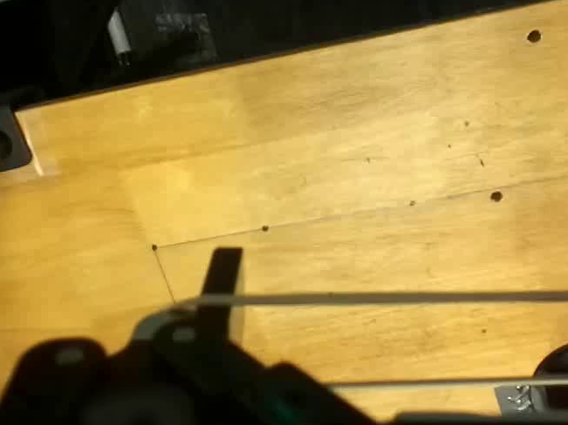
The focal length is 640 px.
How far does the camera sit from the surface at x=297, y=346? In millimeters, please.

Estimated at 622 millimeters.

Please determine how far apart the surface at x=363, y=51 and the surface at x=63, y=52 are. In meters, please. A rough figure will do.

About 1.16 meters, straight-line.

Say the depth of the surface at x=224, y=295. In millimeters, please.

About 133 millimeters.

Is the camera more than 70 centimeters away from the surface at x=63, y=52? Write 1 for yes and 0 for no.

1

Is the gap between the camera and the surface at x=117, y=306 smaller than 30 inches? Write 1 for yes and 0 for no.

1

